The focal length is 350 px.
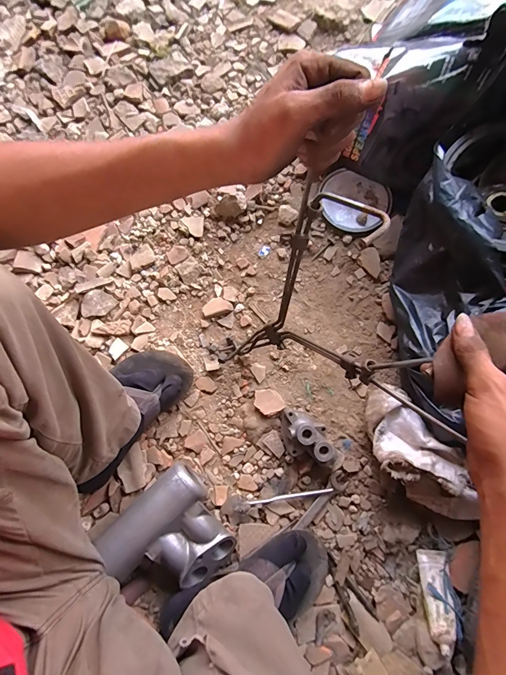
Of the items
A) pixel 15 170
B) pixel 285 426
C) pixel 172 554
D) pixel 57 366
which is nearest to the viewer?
pixel 15 170

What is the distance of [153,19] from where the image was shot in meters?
0.79

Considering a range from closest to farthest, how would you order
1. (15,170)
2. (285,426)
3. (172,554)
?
1. (15,170)
2. (172,554)
3. (285,426)

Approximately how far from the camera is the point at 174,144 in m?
0.26

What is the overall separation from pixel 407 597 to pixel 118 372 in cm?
59.9

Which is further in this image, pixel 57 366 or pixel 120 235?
pixel 120 235

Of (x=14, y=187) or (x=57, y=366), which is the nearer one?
(x=14, y=187)

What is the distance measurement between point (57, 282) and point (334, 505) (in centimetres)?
63.9

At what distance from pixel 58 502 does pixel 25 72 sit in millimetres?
893

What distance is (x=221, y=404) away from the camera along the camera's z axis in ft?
2.06

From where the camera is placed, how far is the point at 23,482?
0.29 metres

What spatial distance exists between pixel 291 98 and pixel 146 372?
46.7cm

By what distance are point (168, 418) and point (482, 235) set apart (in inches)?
22.30

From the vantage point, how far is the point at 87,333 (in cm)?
63.0

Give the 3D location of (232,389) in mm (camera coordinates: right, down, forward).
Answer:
(-37, 95, 630)

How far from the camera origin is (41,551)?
0.34m

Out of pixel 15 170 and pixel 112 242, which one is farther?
pixel 112 242

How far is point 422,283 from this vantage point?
578 mm

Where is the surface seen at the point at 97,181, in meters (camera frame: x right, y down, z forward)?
(-0.117, -0.117, 0.262)

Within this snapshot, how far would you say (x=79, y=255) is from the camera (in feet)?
2.14

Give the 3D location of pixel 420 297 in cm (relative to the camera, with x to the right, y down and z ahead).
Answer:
(27.7, -6.6, 57.7)

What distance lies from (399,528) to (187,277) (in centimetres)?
57.1

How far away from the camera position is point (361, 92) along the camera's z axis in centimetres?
22.7
